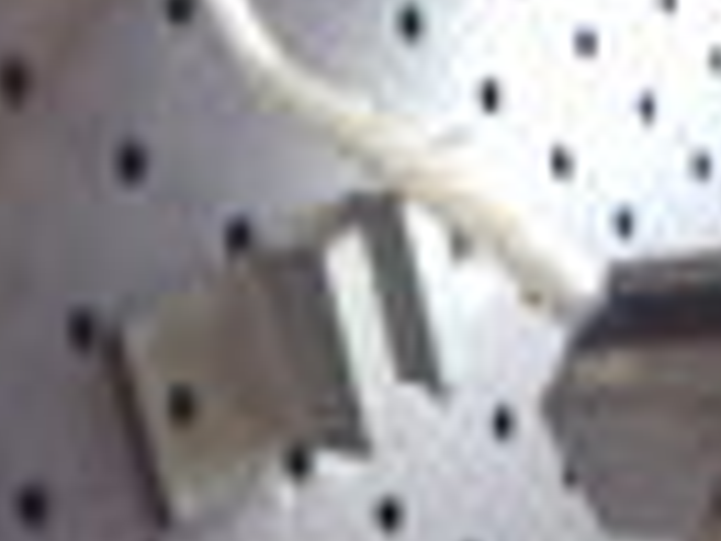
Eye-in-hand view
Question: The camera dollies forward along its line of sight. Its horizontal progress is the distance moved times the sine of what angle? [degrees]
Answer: Approximately 37 deg.

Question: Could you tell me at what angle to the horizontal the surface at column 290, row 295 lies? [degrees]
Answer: Approximately 89 deg.

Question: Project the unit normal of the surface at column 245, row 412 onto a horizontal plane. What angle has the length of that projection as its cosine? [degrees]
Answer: Approximately 89 deg.

